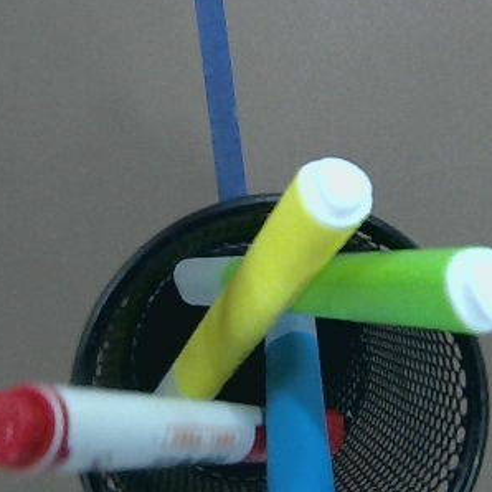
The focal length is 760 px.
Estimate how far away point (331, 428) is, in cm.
22.1
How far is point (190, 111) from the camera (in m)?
0.264
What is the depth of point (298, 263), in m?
0.139
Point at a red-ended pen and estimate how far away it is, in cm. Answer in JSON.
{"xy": [33, 428], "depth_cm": 11.5}
